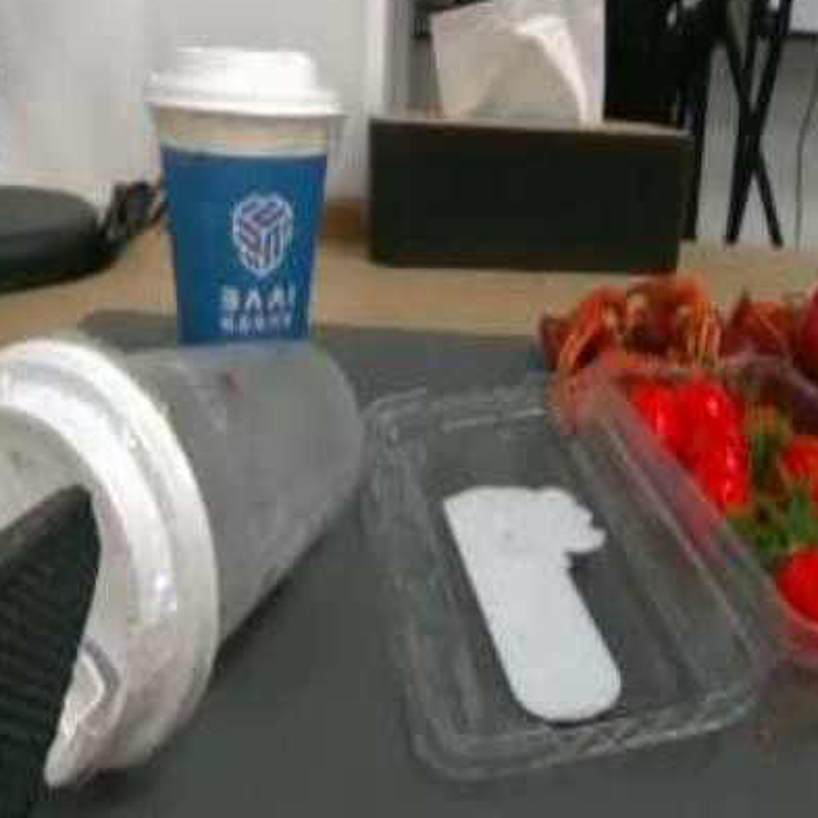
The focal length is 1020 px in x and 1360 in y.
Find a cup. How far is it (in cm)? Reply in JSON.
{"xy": [250, 121], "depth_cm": 42.2}
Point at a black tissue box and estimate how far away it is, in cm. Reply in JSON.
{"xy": [500, 194], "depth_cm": 71.0}
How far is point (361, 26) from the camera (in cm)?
75.4
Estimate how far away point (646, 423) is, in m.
0.432
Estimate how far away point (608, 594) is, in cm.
35.8
